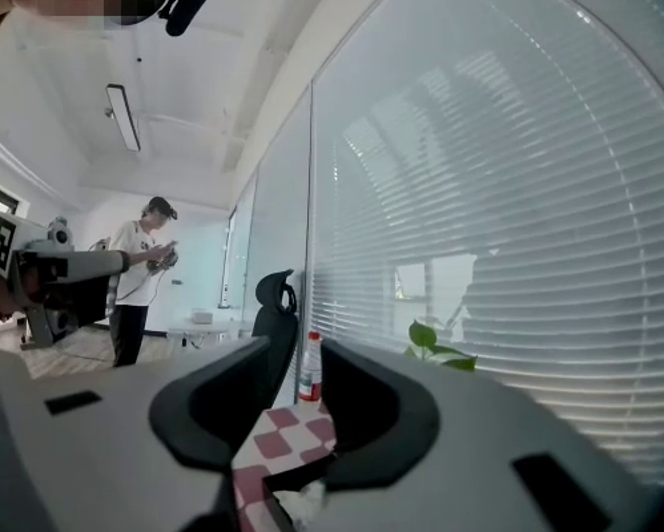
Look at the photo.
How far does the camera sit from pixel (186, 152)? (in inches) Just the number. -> 107.2
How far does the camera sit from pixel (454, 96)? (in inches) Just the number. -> 14.5
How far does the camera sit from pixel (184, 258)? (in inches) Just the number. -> 118.3
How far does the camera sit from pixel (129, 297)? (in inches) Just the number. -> 36.8
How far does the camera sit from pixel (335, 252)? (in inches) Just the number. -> 28.9
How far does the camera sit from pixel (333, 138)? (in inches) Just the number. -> 30.7
